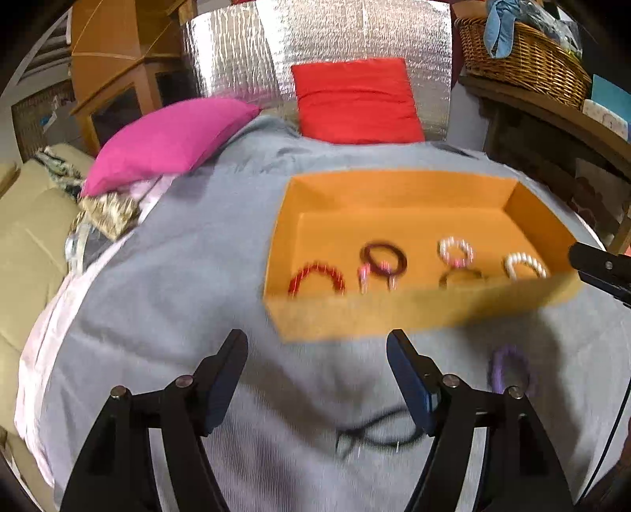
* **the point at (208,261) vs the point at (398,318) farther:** The point at (208,261)
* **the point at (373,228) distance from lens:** 12in
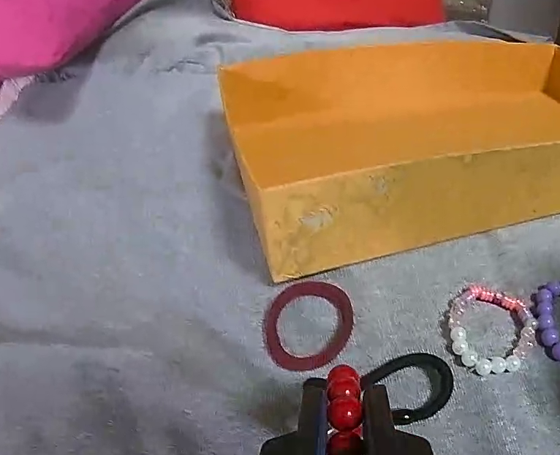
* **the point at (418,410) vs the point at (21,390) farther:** The point at (21,390)
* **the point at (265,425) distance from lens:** 7in
